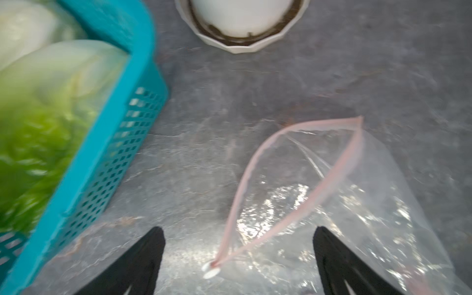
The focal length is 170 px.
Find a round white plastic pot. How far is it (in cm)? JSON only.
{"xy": [241, 19], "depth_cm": 16.7}
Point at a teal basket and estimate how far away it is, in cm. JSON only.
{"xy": [56, 228], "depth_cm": 11.3}
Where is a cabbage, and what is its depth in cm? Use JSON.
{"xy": [56, 85], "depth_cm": 14.2}
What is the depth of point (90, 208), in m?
0.18
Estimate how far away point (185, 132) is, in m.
0.22
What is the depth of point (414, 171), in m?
0.19
